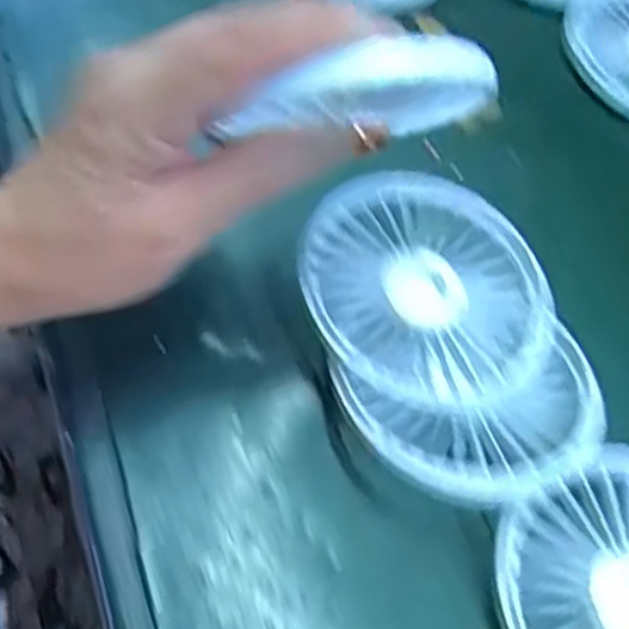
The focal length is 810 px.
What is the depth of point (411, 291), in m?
0.29
